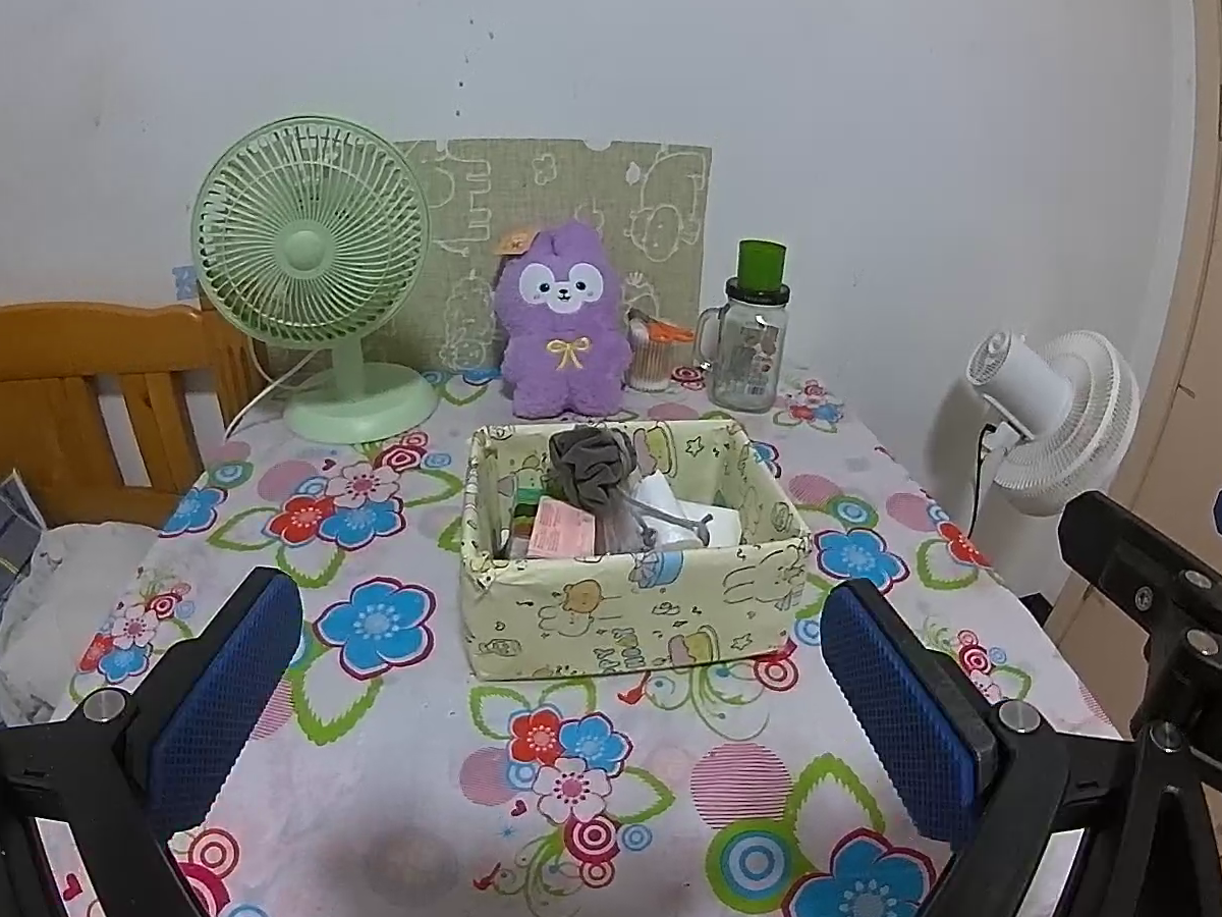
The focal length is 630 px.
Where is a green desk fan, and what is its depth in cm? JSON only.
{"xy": [310, 213], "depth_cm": 47.6}
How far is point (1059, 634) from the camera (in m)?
1.064
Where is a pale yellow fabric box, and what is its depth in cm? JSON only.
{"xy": [712, 604], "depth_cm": 33.1}
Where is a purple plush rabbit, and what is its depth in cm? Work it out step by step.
Position in the image: (559, 295)
Endpoints: (504, 327), (619, 314)
Span in the image = sqrt((619 - 504)^2 + (327 - 314)^2) = 116 px
Actual span: about 12.6 cm
Distance from the camera = focal length * actual span / span in the image = 630 * 12.6 / 116 = 68.4 cm
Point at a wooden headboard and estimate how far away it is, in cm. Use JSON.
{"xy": [21, 429], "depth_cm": 72.1}
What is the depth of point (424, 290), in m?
0.747
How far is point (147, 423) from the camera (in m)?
0.748
